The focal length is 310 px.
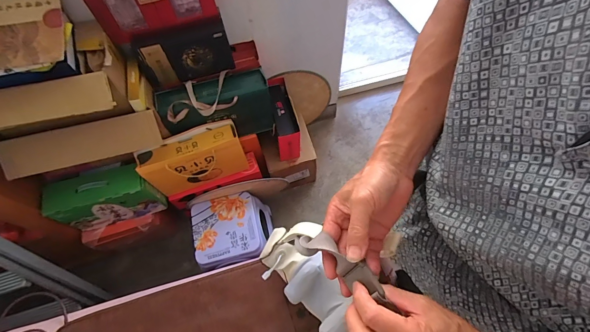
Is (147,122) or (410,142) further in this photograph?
(147,122)

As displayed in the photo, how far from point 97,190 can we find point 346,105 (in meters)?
1.254

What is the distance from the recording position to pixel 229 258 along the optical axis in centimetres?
111.2

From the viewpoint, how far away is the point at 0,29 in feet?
2.537

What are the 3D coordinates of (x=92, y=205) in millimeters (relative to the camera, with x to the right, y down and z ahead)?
(-690, 134, 1058)

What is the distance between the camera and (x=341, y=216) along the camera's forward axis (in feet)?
1.277

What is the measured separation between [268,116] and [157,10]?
1.611 feet

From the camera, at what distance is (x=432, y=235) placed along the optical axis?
1.339ft

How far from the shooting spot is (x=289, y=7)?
1075 mm

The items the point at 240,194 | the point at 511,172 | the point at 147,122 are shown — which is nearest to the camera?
the point at 511,172

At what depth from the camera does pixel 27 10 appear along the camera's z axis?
31.13 inches

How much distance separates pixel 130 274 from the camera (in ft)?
4.429

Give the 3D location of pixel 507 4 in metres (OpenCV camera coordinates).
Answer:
(0.155, -0.118, 0.226)

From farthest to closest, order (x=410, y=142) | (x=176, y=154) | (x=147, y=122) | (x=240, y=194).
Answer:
(x=240, y=194)
(x=176, y=154)
(x=147, y=122)
(x=410, y=142)

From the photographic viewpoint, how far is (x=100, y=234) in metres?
1.209

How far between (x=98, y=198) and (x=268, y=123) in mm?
644

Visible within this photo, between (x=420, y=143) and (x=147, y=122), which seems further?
(x=147, y=122)

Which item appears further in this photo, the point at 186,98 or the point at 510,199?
the point at 186,98

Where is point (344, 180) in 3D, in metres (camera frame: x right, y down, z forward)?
(0.243, 0.071, 1.518)

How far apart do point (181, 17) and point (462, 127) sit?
2.919 feet

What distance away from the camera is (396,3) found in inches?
83.31

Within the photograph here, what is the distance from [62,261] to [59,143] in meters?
0.652

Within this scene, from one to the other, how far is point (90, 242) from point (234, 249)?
0.573 metres
